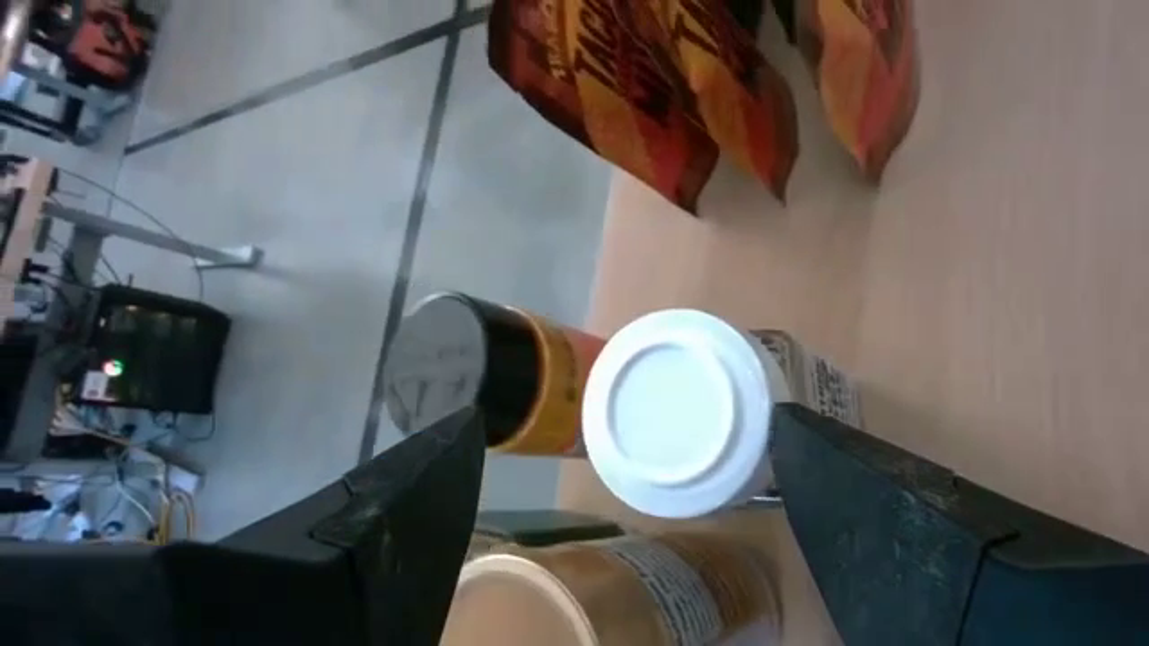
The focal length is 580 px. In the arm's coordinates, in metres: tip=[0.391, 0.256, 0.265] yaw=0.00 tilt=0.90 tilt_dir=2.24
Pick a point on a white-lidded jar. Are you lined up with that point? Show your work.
White-lidded jar: pixel (674, 413)
Spot straight below the gripper: (667, 436)
Error right in the picture: about 0.002 m
Error up in the picture: about 0.005 m
Picture right, in the arm's axes = (cos(yaw), sin(yaw)) = (cos(0.00), sin(0.00)) = (1.000, 0.000)
Picture up, in the arm's axes = (-sin(yaw), cos(yaw)) = (0.000, 1.000)
Move = error right * picture right + error up * picture up = 0.002 * (1.000, 0.000) + 0.005 * (0.000, 1.000) = (0.002, 0.005) m
New position = tip + move = (0.391, 0.256) + (0.002, 0.005) = (0.393, 0.261) m
Distance to move = sqrt(0.002^2 + 0.005^2) = 0.005 m
Lined up (within 0.02 m)? 0.005 < 0.02, so yes
